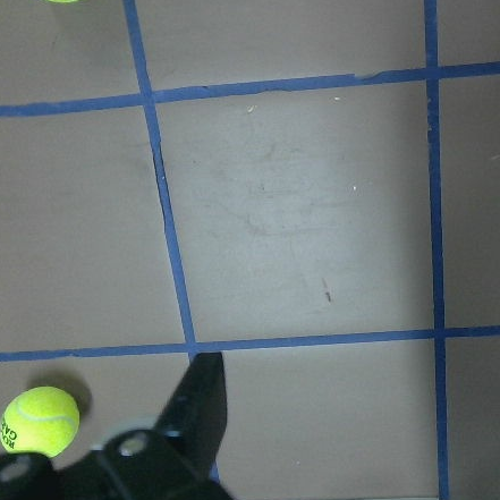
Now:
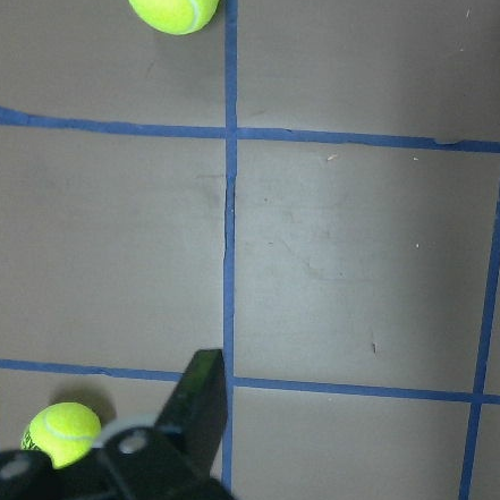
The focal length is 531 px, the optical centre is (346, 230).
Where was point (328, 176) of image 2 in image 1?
[252, 129]
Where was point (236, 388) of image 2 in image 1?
[200, 353]
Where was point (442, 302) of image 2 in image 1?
[389, 241]
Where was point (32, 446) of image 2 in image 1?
[8, 431]
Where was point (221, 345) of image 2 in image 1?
[178, 313]
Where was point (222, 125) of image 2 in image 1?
[137, 91]
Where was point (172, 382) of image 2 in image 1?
[138, 355]
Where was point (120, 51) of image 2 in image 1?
[21, 30]
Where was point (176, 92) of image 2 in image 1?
[84, 64]
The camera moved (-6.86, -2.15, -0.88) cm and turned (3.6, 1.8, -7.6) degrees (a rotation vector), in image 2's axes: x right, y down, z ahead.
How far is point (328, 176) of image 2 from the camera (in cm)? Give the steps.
In image 1: (252, 129)
Lens distortion: small
Corrected for the turn = (252, 129) rotated by (-3.6, -1.8, 7.6) degrees = (248, 150)
Disparity in x = 248 - 328 = -80 px
Pixels from centre = 248 - 346 = -98 px
Depth = (focal length * move right - pixels from centre * move ahead) / disparity = (531 * (-6.86) - (-98) * (-0.88)) / (-80) = (-3642.66 - 86.24) / (-80) = -3728.9 / (-80) = 46.6 cm
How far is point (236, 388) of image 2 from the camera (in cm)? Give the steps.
In image 1: (200, 353)
Lens distortion: small
Corrected for the turn = (200, 353) rotated by (-3.6, -1.8, 7.6) degrees = (162, 368)
Disparity in x = 162 - 236 = -74 px
Pixels from centre = 162 - 346 = -184 px
Depth = (focal length * move right - pixels from centre * move ahead) / disparity = (531 * (-6.86) - (-184) * (-0.88)) / (-74) = (-3642.66 - 161.92) / (-74) = -3804.58 / (-74) = 51.4 cm
